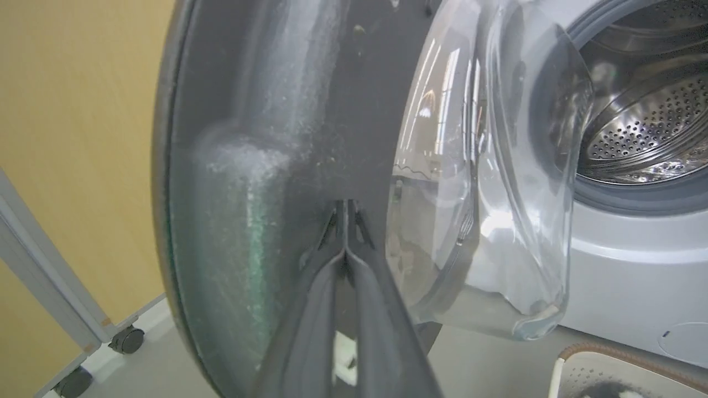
In terms of distance from the camera, does pixel (121, 153) exceed pixel (116, 324)? Yes or no?
No.
Which object lies further away from the lens, pixel (74, 148) or pixel (623, 166)?
Pixel (623, 166).
Can you estimate how far pixel (623, 166) is from pixel (121, 153)?
114.0 cm.
Give me the depth of pixel (155, 368).
60.1 cm.
For my depth test, please say which of pixel (97, 76) and pixel (103, 298) is the farther object.
Pixel (103, 298).
How much distance lies between pixel (155, 368) and pixel (97, 76), point to point?
62.8 cm.
So how far is pixel (74, 148) from pixel (116, 324)?
39.1 cm.
